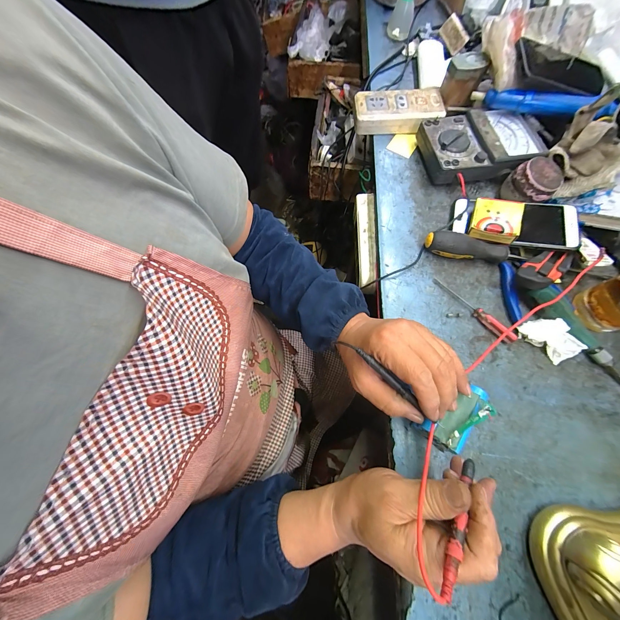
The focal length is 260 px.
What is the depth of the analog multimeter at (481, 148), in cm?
42.7
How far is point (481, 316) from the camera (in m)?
0.339
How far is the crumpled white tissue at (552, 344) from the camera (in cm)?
32.9
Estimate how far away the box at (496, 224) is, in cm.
36.2
